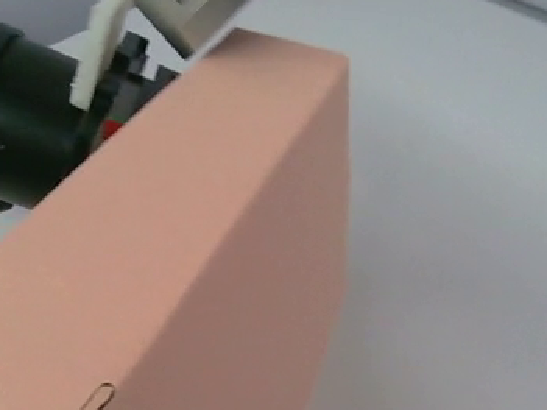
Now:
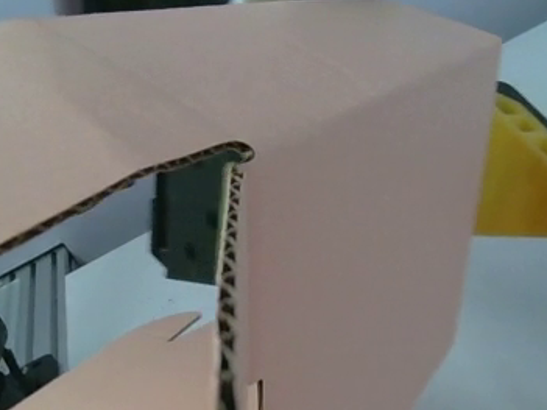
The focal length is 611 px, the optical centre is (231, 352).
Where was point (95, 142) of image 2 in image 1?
moved
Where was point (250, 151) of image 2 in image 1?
moved
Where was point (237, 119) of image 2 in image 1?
moved
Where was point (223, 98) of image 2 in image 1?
moved
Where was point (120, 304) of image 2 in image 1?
out of view
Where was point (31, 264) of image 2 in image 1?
out of view
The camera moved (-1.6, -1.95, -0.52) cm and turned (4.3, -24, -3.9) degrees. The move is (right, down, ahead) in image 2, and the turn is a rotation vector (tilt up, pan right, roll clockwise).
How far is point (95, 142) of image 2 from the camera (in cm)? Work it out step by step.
In image 1: it moved, so can't triangulate
Estimated depth ~ 10.5 cm
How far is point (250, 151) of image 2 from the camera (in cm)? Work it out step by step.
In image 1: it moved, so can't triangulate
Estimated depth ~ 11.2 cm
